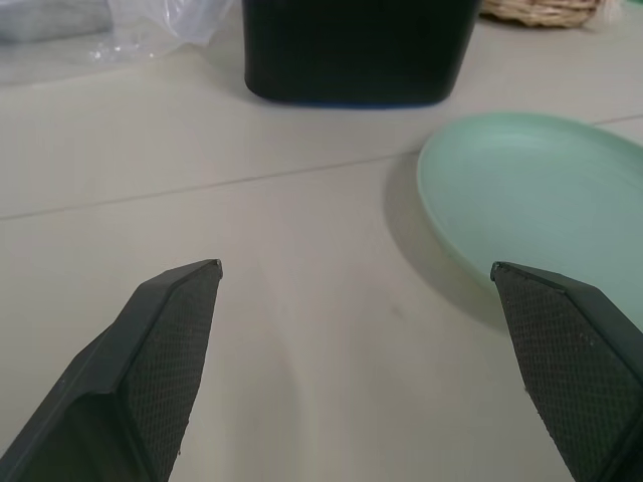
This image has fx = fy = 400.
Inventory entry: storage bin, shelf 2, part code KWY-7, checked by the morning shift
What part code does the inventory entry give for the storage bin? The part code is KWY-7.
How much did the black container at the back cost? Can't tell from the photo
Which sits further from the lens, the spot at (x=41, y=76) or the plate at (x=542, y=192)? the spot at (x=41, y=76)
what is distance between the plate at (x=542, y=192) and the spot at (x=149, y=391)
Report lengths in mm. approximately 279 millimeters
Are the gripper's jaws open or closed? Open
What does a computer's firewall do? Filters network traffic
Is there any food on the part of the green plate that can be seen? No, the visible part of the plate is bare.
